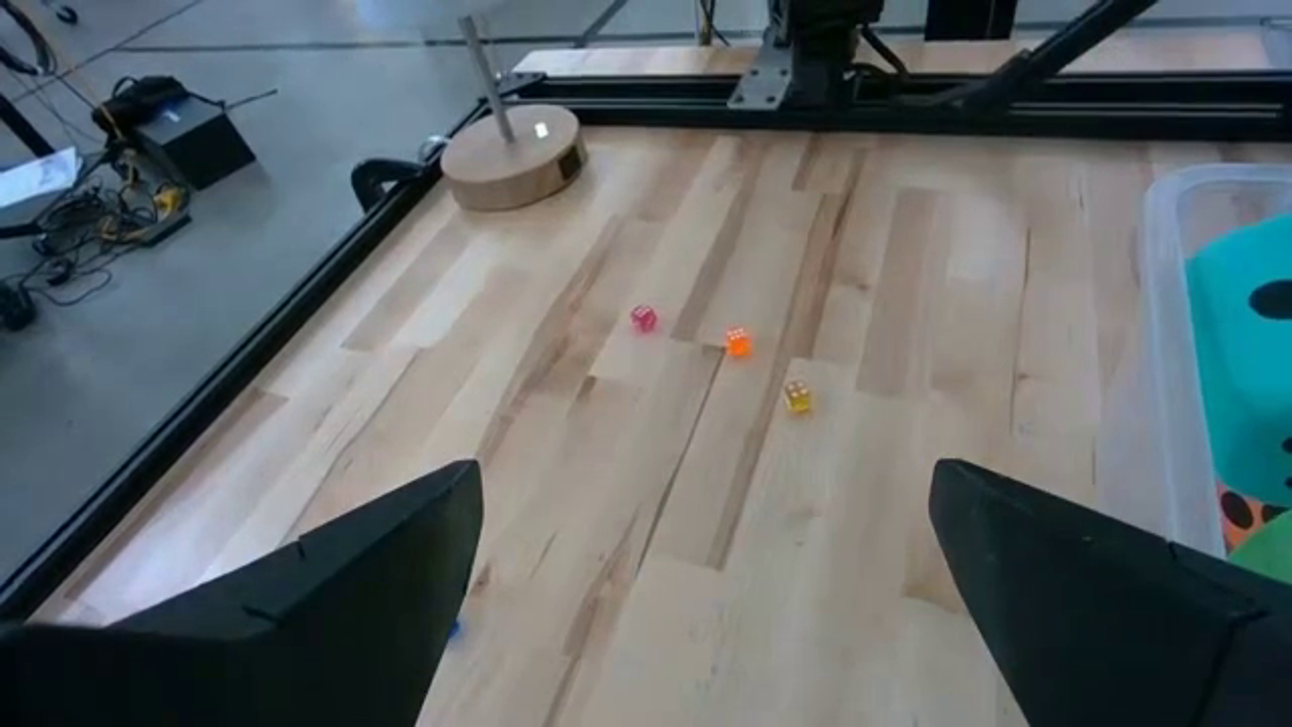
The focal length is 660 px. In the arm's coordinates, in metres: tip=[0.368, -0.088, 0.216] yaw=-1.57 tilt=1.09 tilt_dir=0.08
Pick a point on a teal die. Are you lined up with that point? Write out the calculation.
Teal die: at (1240, 269)
Spot straight below the gripper: below the picture
Error right in the picture ≈ 0.181 m
Error up in the picture ≈ 0.116 m
Picture right, in the arm's axes = (cos(yaw), sin(yaw)) = (cos(-1.57), sin(-1.57)) = (0.001, -1.000)
Picture up, in the arm's axes = (-sin(yaw), cos(yaw)) = (1.000, 0.001)
Move = error right · picture right + error up · picture up = 0.181 · (0.001, -1.000) + 0.116 · (1.000, 0.001) = (0.116, -0.181) m
New position = tip + move = (0.368, -0.088) + (0.116, -0.181) = (0.484, -0.269) m
Length of the move = √(0.116² + (-0.181)²) = 0.215 m
Lined up (within 0.02 m)? 0.215 ≥ 0.02, so no
